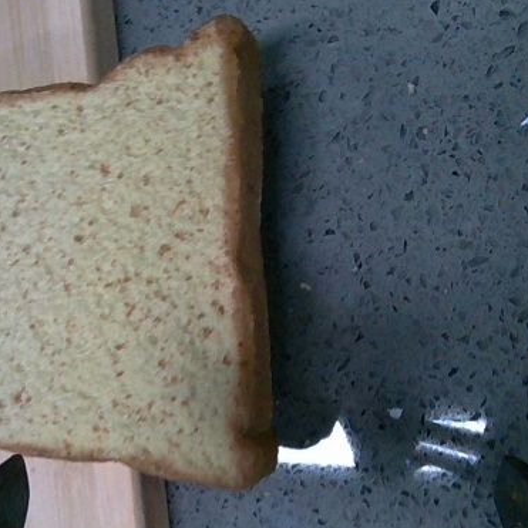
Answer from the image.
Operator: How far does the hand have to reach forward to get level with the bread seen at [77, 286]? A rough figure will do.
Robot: 8 centimeters.
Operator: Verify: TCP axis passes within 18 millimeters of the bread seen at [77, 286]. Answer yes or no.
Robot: No.
